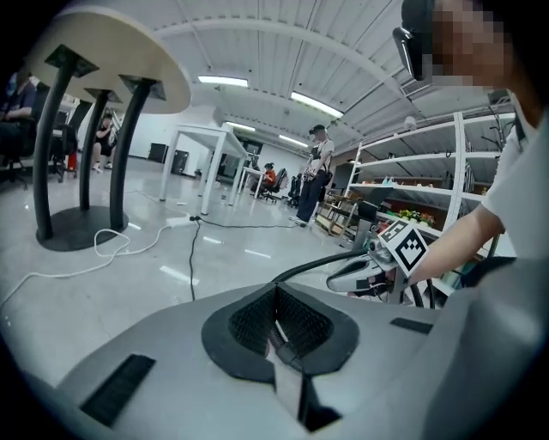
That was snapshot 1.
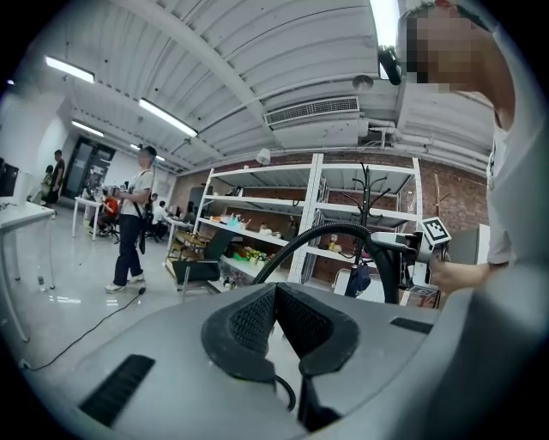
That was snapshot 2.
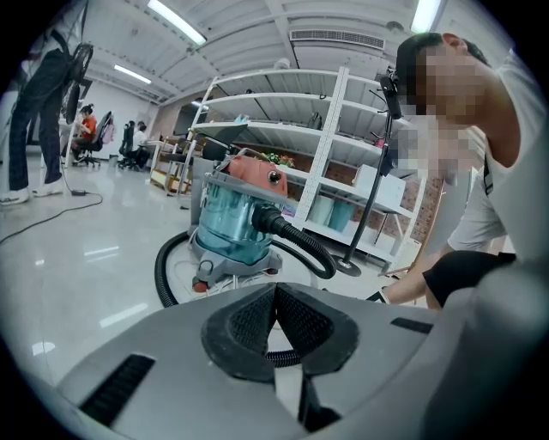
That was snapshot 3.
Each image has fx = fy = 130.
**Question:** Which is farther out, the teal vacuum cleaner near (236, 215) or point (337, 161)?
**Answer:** Point (337, 161).

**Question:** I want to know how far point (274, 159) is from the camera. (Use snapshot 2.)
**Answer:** 8.2 feet.

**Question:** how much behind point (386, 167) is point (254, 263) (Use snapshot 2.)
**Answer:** 2.6 feet.

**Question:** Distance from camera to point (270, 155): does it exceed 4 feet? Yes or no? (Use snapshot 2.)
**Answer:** Yes.

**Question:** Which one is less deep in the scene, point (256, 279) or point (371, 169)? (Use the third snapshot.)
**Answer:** Point (256, 279).

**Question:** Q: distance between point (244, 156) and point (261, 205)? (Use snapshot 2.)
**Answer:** 5.2 feet.

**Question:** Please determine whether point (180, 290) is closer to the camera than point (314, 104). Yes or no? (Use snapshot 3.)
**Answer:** Yes.

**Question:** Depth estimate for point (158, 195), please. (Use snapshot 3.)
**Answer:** 3.8 feet.

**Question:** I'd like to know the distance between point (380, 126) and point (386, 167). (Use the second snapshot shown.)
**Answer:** 3.0 feet.

